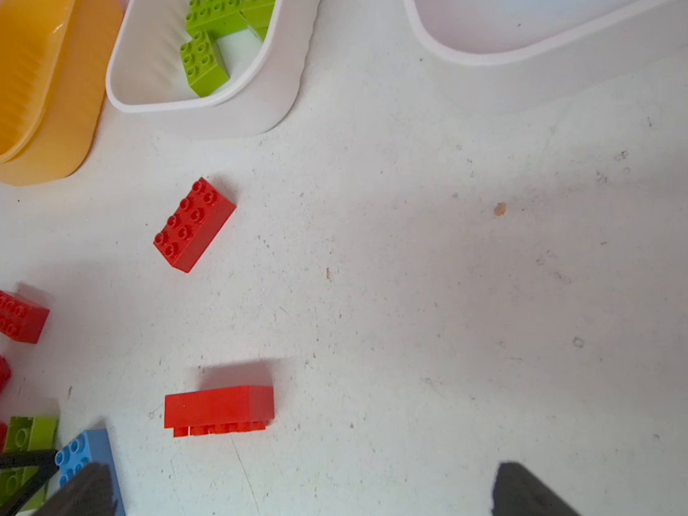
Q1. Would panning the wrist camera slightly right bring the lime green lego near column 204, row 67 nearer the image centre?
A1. no

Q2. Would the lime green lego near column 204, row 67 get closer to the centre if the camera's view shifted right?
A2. no

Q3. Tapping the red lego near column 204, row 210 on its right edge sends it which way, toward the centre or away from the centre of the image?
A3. away from the centre

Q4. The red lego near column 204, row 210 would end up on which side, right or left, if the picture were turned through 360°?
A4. left

